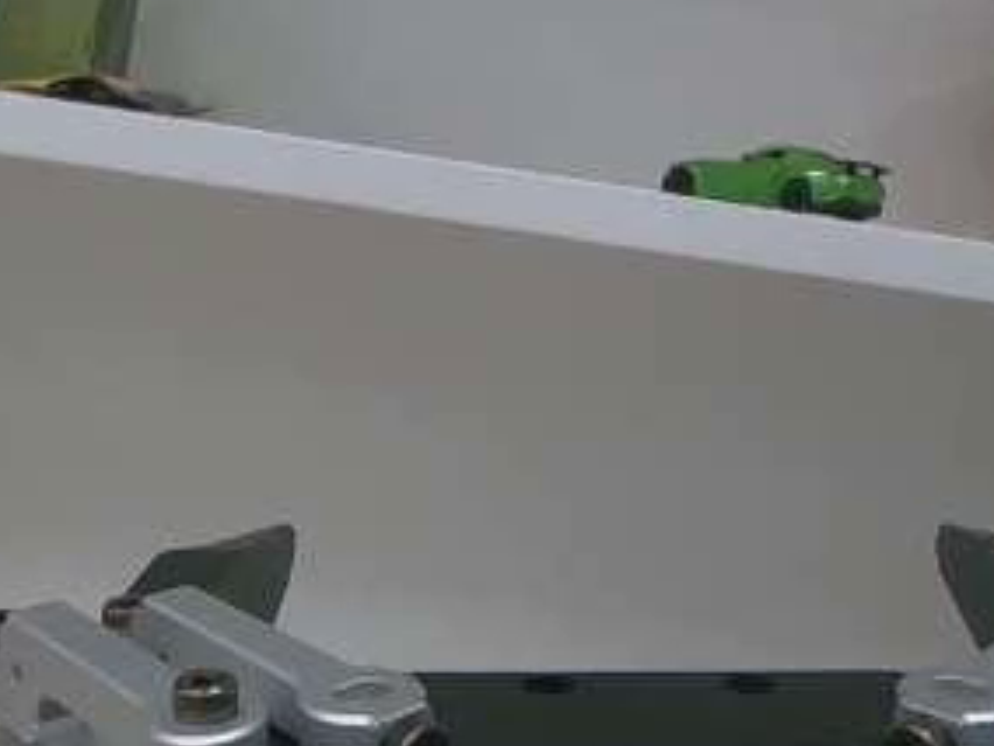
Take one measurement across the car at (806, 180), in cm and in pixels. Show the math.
Physical span ≈ 7.6 cm
Edges: (676, 162), (883, 192)
Apparent span = √((883 − 676)² + (192 − 162)²) = 209 px
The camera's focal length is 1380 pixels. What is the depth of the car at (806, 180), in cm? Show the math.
Distance = focal length × physical span ÷ apparent span = 1380 × 7.6 ÷ 209 = 50.2 cm
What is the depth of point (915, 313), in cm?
66.9
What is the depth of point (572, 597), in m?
0.661
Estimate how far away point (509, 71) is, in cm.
64.9
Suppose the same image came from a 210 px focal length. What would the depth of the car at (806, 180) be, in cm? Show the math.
Distance = focal length × physical span ÷ apparent span = 210 × 7.6 ÷ 209 = 7.6 cm
